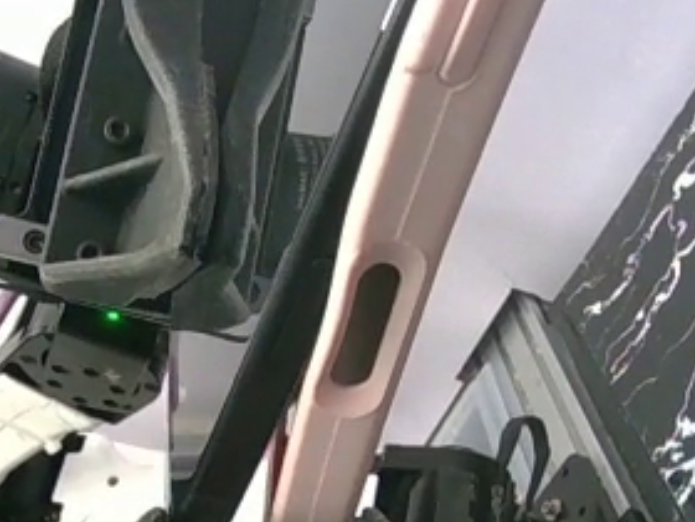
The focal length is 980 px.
| 3D distance between the surface at (301, 269) and the surface at (641, 200) | 621mm |
| 3D distance between the surface at (405, 41) and the surface at (666, 187) | 616mm |
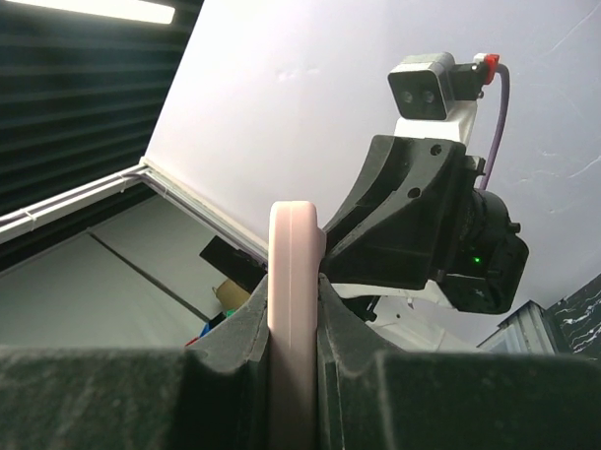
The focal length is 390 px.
| 3D distance between the surface at (7, 225) and the surface at (290, 351) | 739mm |
| 3D distance between the surface at (20, 31) and the surface at (522, 30) | 2161mm |
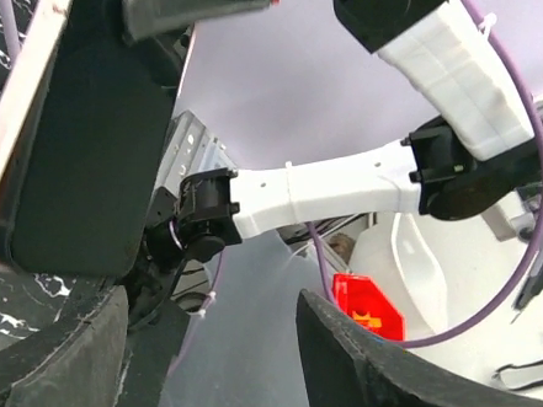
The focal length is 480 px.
| 3D distance between the surface at (115, 74) and the surface at (357, 112) | 652mm |
| 3D distance between the surface at (341, 187) and the surface at (3, 403) | 460mm |
